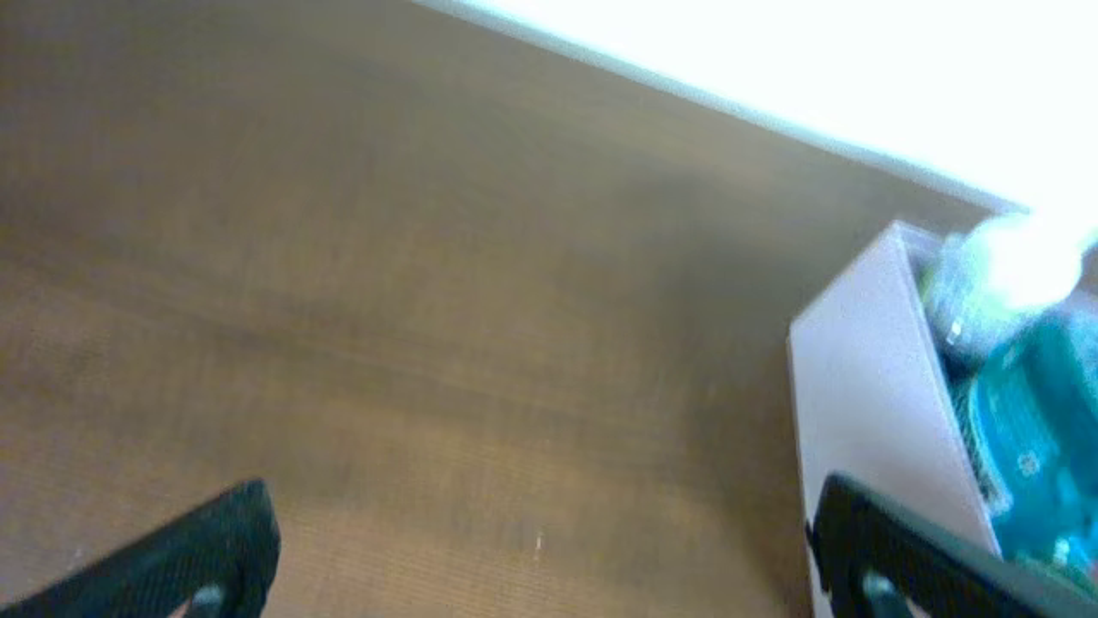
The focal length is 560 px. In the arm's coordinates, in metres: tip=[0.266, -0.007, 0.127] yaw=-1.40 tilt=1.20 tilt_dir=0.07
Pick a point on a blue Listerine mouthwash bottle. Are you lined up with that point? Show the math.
Blue Listerine mouthwash bottle: pixel (1026, 402)
Spot straight below the gripper: below the image
Error right in the image ≈ 0.185 m
Error up in the image ≈ 0.070 m
Image right, in the arm's axes = (cos(yaw), sin(yaw)) = (cos(-1.40), sin(-1.40)) = (0.170, -0.985)
Image up, in the arm's axes = (-sin(yaw), cos(yaw)) = (0.985, 0.170)
Move = error right × image right + error up × image up = 0.185 × (0.170, -0.985) + 0.070 × (0.985, 0.170) = (0.100, -0.170) m
Goal = tip + move = (0.266, -0.007) + (0.100, -0.170) = (0.366, -0.177) m
Distance to move = √(0.100² + (-0.170)²) = 0.197 m
Lined up (within 0.02 m)? 0.197 ≥ 0.02, so no
